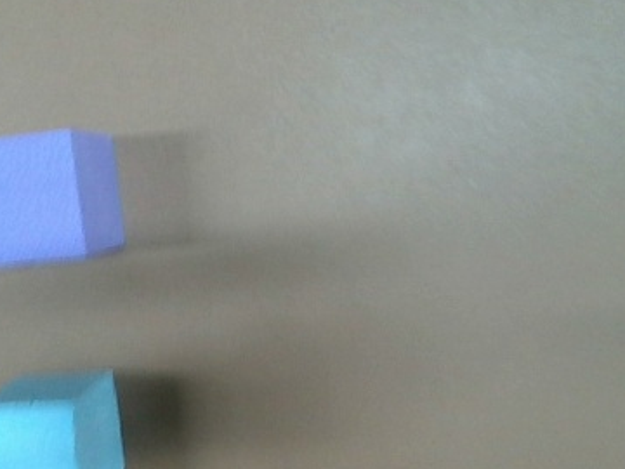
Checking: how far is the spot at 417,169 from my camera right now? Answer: About 35.9 cm
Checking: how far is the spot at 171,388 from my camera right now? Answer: About 37.5 cm
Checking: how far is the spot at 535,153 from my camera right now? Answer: About 35.6 cm
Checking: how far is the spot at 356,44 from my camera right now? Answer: About 35.4 cm
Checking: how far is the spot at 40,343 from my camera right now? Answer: About 37.5 cm
